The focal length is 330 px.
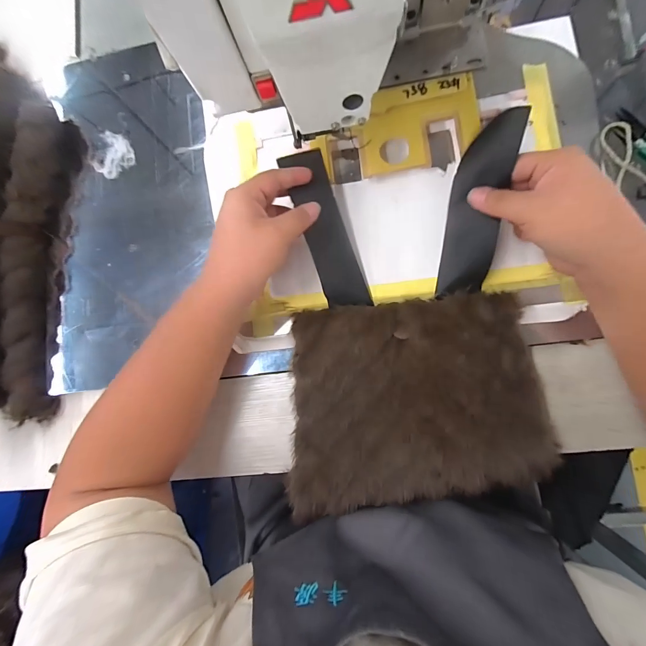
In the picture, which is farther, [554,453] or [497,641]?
[554,453]

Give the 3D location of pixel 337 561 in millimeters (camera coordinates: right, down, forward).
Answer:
(12, 199, 277)

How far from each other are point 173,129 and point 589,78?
486 mm

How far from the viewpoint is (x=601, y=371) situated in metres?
0.341

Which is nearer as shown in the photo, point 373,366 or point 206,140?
point 373,366

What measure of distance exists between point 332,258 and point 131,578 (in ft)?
1.015

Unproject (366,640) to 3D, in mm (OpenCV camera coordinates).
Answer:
(27, 199, 208)

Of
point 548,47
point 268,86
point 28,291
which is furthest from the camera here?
point 28,291

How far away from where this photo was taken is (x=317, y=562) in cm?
27.9

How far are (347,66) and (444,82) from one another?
17.6 centimetres

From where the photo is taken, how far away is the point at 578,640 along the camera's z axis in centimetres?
20.2

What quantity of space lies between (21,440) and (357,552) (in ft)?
1.432

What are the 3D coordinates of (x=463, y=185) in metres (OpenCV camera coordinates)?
(0.134, -0.131, 0.316)

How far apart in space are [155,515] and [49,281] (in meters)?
0.351

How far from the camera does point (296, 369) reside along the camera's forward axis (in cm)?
36.6

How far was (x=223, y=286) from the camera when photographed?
11.19 inches

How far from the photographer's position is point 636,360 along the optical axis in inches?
11.77

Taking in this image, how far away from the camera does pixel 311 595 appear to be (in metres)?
0.243

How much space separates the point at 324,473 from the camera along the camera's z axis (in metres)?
0.335

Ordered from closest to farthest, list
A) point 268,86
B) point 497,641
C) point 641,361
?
1. point 497,641
2. point 268,86
3. point 641,361

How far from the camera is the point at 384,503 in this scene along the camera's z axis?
0.322 m

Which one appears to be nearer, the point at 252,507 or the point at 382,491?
the point at 382,491

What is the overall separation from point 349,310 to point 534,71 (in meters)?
0.339
